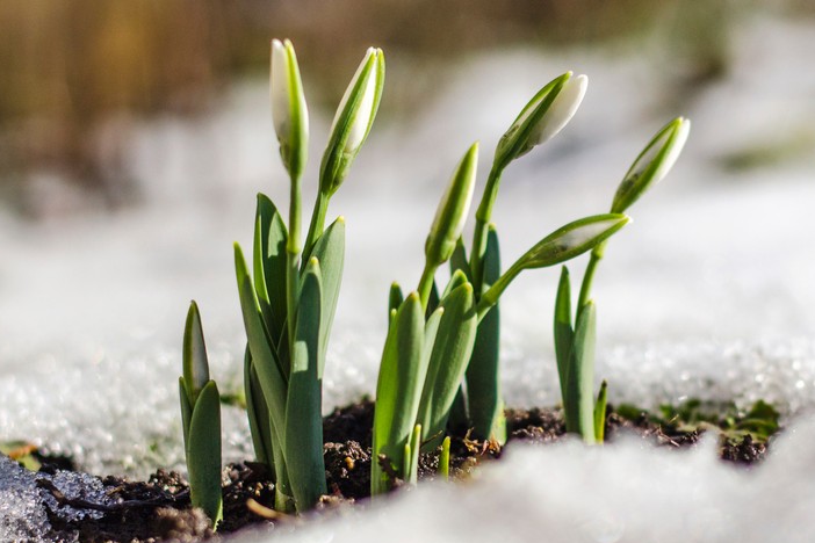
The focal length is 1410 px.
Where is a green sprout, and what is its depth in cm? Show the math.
Position in the image: (297, 284)
Edges: (276, 507), (290, 44)
Size in pixels = √((290 - 276)² + (507 - 44)²) = 463 px
Real size ≈ 9.5 cm
Distance from the camera = focal length · real size / size in pixels = 1410 · 9.5 / 463 = 28.9 cm
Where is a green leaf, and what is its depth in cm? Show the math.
Position in the image: (307, 397)
Edges: (304, 508), (316, 246)
Size in pixels = √((316 - 304)² + (508 - 246)²) = 262 px
Real size ≈ 5.4 cm
Distance from the camera = focal length · real size / size in pixels = 1410 · 5.4 / 262 = 29.1 cm
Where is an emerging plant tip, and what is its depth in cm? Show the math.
Position in the image: (353, 120)
Edges: (325, 194), (380, 49)
Size in pixels = √((380 - 325)² + (194 - 49)²) = 155 px
Real size ≈ 3.1 cm
Distance from the camera = focal length · real size / size in pixels = 1410 · 3.1 / 155 = 28.2 cm
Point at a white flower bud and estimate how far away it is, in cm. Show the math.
Position in the image: (288, 107)
Edges: (279, 41), (297, 175)
Size in pixels = √((297 - 279)² + (175 - 41)²) = 135 px
Real size ≈ 2.6 cm
Distance from the camera = focal length · real size / size in pixels = 1410 · 2.6 / 135 = 27.2 cm
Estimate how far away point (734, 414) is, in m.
0.367
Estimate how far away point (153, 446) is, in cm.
37.2
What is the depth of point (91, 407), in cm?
38.7
